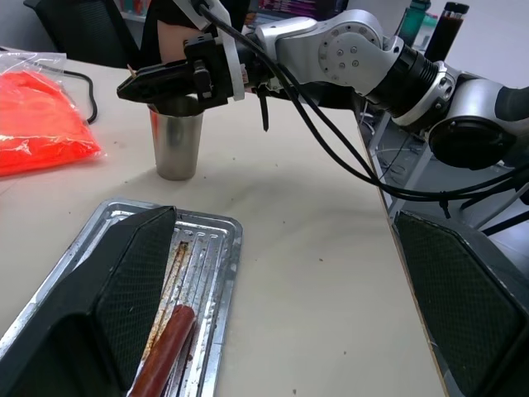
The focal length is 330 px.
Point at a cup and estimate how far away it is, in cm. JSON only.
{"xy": [175, 145], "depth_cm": 34.1}
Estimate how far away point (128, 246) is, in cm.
6.9
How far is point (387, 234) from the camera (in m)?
0.350
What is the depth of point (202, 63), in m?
0.279
